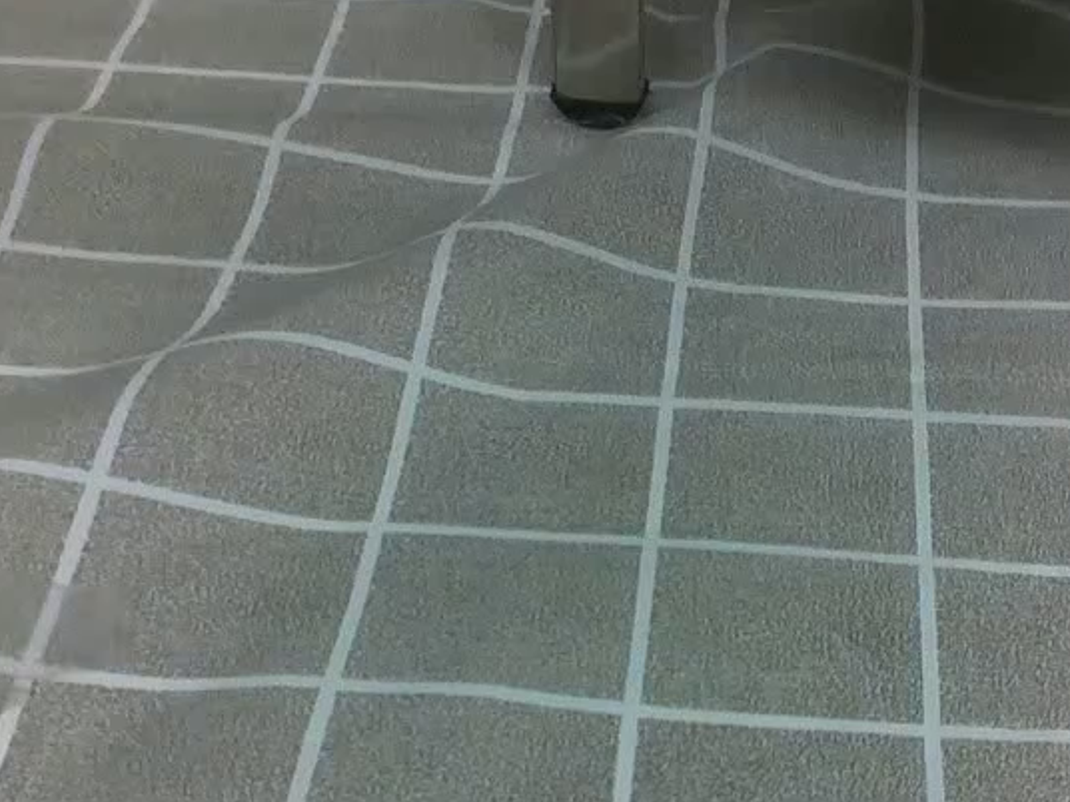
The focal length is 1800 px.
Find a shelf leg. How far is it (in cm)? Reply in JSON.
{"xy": [597, 4], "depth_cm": 39.2}
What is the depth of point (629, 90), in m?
0.41
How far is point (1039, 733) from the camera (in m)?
0.28
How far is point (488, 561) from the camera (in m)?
0.31
